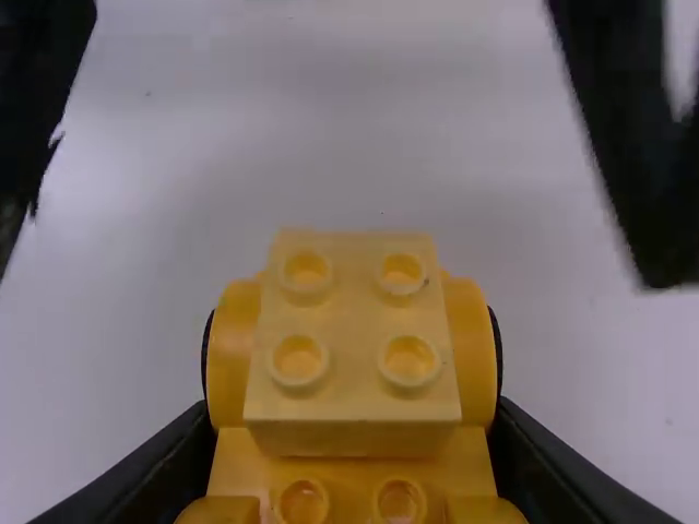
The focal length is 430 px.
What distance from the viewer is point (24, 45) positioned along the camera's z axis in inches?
2.85

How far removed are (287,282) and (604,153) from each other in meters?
0.052

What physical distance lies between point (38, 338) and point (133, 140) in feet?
0.327

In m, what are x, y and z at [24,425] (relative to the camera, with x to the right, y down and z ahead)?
(-0.081, 0.039, 0.106)

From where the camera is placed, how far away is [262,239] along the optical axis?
0.471 feet

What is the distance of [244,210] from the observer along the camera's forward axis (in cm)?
15.4

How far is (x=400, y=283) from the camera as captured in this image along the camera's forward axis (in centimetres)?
7.7

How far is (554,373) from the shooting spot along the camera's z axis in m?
0.109

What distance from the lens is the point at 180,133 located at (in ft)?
0.616

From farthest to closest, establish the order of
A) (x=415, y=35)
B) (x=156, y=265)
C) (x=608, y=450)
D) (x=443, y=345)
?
1. (x=415, y=35)
2. (x=156, y=265)
3. (x=608, y=450)
4. (x=443, y=345)

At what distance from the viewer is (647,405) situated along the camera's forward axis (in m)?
0.103

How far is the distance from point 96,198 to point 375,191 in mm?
106

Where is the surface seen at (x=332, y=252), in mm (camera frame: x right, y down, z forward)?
(-3, -3, 80)

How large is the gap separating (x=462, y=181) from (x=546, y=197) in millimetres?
30

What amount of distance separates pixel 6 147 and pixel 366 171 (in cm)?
11.8

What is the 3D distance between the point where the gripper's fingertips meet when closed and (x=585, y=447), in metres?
0.054

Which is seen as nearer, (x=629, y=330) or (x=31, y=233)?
(x=629, y=330)

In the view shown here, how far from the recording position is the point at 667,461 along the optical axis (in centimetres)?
9.4

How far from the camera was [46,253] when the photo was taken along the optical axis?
144mm

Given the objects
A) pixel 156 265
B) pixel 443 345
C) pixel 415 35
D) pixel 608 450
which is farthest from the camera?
pixel 415 35

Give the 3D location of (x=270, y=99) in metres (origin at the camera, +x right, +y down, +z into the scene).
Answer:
(-0.038, -0.079, 0.203)

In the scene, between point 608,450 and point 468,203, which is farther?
point 468,203

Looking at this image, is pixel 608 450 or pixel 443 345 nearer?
pixel 443 345

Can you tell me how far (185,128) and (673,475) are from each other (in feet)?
0.671

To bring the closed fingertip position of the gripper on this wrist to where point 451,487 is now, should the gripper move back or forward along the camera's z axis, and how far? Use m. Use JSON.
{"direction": "back", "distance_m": 0.026}

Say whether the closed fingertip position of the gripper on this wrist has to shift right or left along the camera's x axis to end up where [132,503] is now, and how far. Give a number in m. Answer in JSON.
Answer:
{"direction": "left", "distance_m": 0.029}

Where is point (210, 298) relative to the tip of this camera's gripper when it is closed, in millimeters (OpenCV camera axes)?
(-43, -25, 34)
